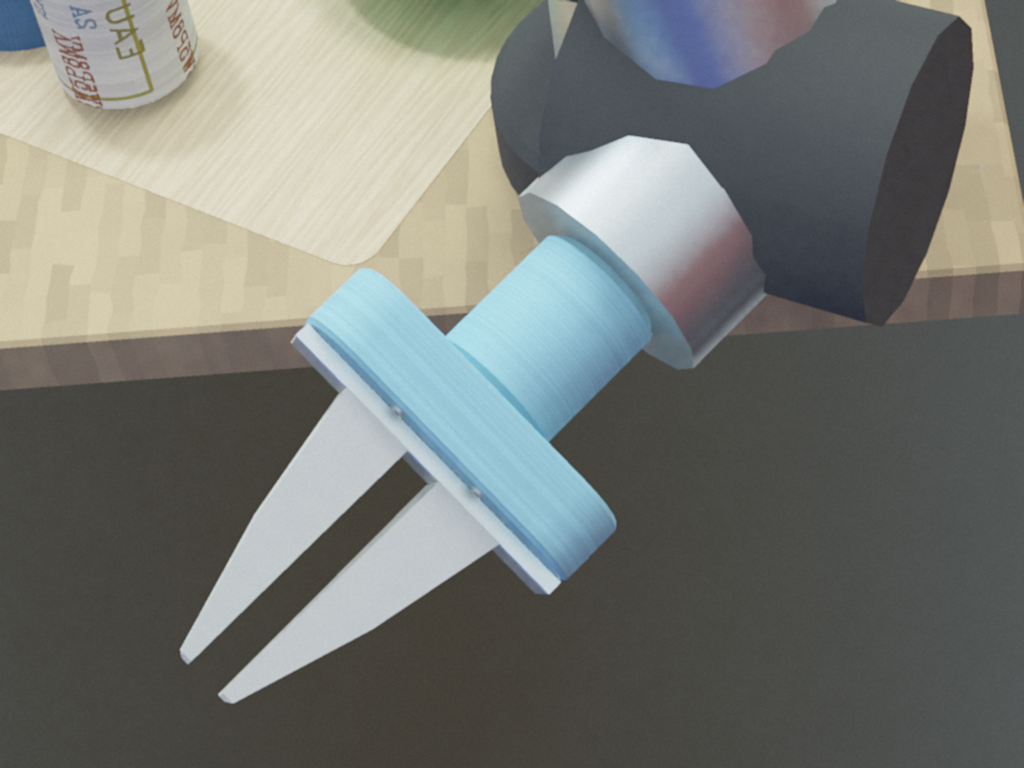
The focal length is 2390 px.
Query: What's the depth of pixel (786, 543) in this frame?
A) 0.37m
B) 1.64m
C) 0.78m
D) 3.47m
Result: B
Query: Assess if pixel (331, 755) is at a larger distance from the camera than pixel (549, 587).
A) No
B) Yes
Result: B
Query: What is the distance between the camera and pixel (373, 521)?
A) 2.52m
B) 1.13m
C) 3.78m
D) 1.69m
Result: D
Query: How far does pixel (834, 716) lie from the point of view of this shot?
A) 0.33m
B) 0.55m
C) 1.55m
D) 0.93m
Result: C
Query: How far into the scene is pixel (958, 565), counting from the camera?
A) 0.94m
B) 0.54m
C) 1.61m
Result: C
